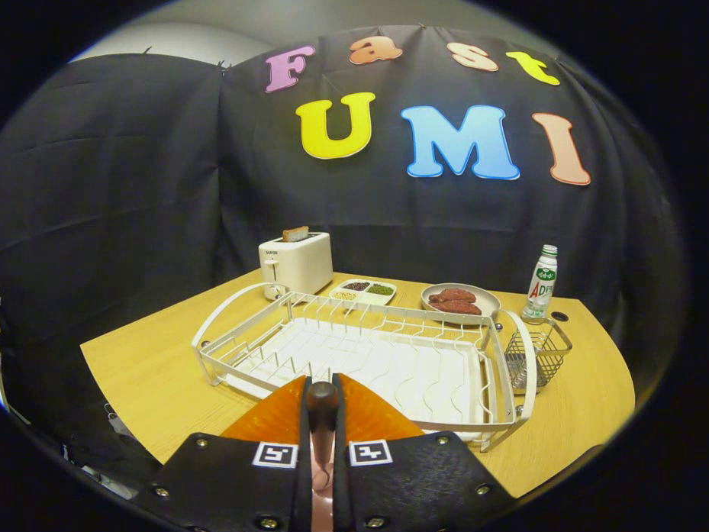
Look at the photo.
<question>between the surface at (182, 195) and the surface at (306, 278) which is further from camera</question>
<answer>The surface at (182, 195)</answer>
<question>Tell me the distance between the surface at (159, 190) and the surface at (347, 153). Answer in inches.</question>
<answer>28.4 inches</answer>
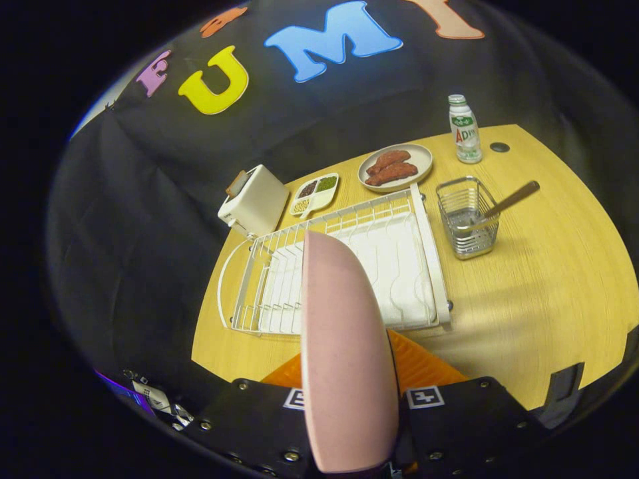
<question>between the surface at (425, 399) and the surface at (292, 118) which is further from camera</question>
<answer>The surface at (292, 118)</answer>
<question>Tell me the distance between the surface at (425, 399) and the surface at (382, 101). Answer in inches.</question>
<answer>28.7 inches</answer>
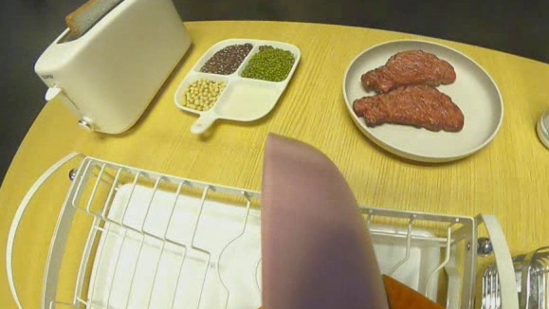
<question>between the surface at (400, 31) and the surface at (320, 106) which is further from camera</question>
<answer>The surface at (400, 31)</answer>
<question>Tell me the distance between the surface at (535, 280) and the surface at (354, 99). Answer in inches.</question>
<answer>12.1 inches</answer>
